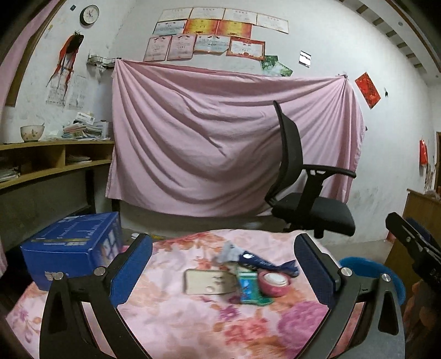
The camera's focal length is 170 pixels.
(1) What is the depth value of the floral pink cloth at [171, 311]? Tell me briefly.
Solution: It's roughly 17.0 cm from the lens.
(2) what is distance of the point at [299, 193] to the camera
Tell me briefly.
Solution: 101.4 cm or so.
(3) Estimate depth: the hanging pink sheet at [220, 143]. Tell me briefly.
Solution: Estimated at 105.5 cm.
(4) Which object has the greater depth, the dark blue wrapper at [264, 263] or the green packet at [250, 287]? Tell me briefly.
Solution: I'd go with the dark blue wrapper.
